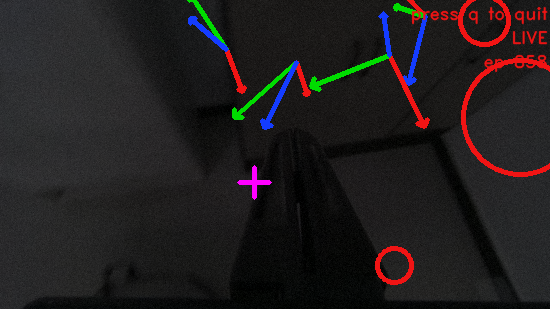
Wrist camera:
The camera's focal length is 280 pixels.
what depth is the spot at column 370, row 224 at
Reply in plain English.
Estimated at 119.1 cm.
